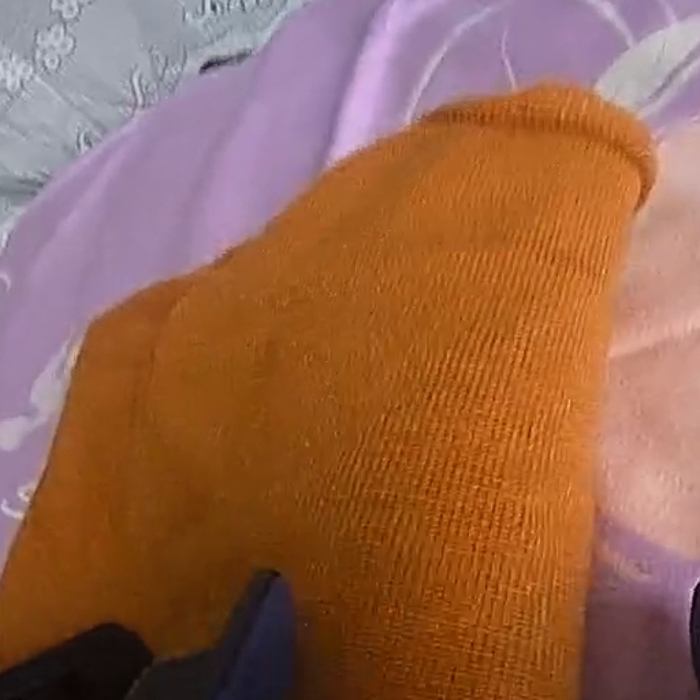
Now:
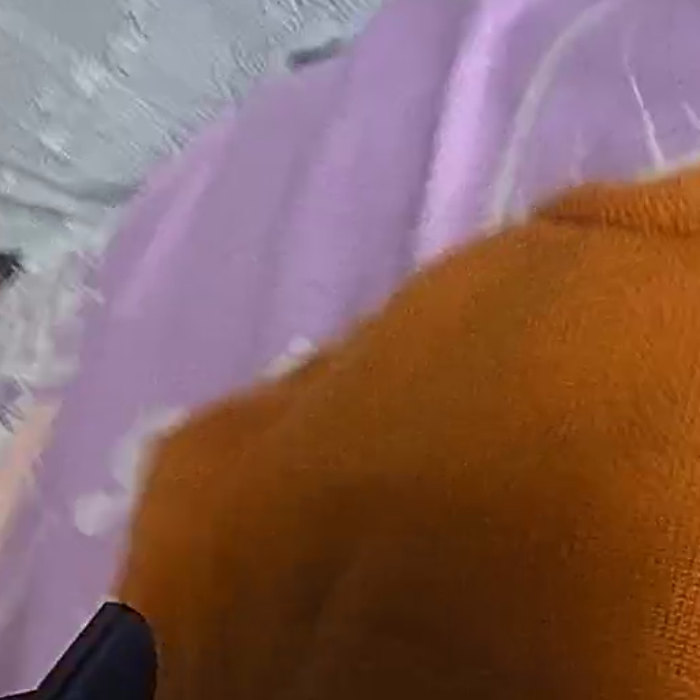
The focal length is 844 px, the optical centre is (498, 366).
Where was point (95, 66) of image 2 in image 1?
[20, 60]
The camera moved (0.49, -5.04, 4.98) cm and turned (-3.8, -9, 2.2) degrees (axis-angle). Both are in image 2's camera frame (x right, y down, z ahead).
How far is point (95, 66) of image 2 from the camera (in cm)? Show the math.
Same point in image 1: (20, 60)
Lens distortion: too large to triangulate
Estimated depth ≈ 65.4 cm
